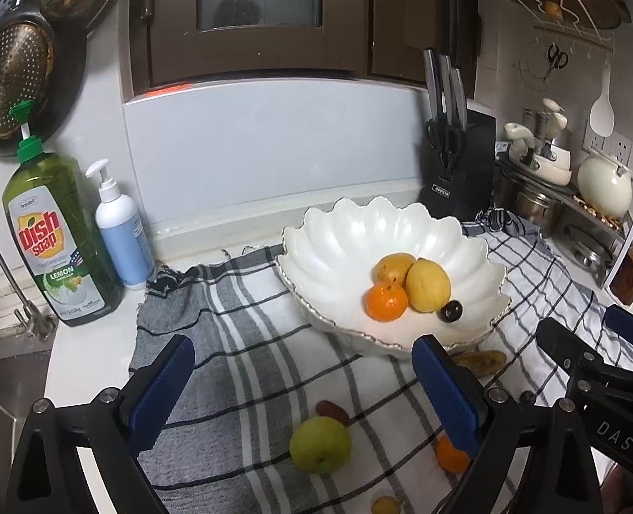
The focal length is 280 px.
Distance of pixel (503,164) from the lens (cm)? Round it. That's 53 cm.
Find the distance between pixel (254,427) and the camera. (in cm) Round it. Pixel (254,427) sits about 21 cm away.
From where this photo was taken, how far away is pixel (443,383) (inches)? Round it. I'd estimate 3 in.
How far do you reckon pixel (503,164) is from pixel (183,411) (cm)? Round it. approx 74 cm
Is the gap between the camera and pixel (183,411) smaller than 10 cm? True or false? false
